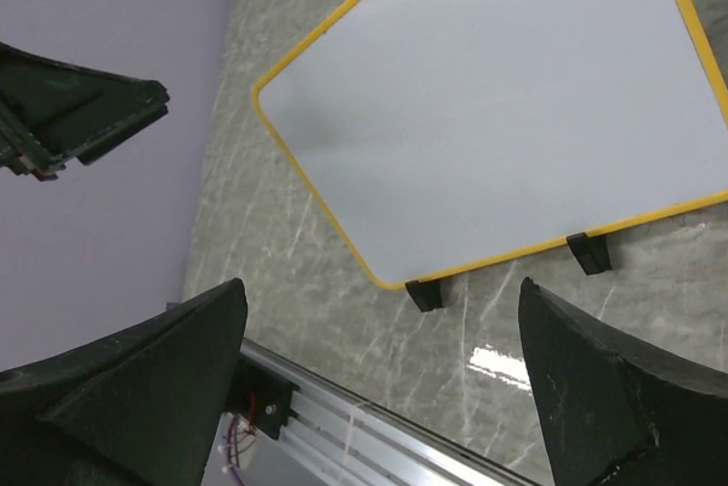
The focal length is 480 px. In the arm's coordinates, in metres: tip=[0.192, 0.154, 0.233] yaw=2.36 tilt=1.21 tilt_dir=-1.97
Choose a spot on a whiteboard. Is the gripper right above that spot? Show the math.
Whiteboard: pixel (501, 101)
Going straight down, the gripper lands at: (641, 305)
Error right in the image ≈ -0.041 m
Error up in the image ≈ 0.124 m
Image right, in the arm's axes = (cos(yaw), sin(yaw)) = (cos(2.36), sin(2.36)) = (-0.710, 0.704)
Image up, in the arm's axes = (-sin(yaw), cos(yaw)) = (-0.704, -0.710)
Move = error right × image right + error up × image up = -0.041 × (-0.710, 0.704) + 0.124 × (-0.704, -0.710) = (-0.058, -0.117) m
New position = tip + move = (0.192, 0.154) + (-0.058, -0.117) = (0.134, 0.037) m
Distance to move = √((-0.058)² + (-0.117)²) = 0.131 m
Lined up (within 0.02 m)? 0.131 ≥ 0.02, so no
